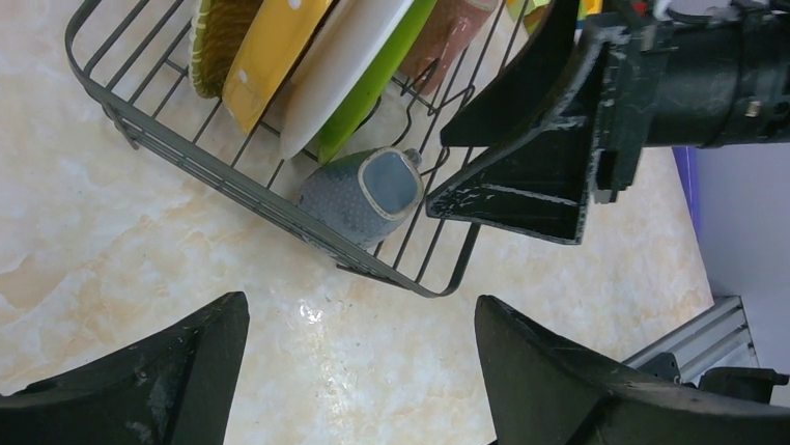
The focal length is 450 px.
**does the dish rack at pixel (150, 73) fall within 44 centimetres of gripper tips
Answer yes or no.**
yes

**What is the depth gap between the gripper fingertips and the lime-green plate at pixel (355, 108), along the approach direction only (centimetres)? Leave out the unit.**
16.0

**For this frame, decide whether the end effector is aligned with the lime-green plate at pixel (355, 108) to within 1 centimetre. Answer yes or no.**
no

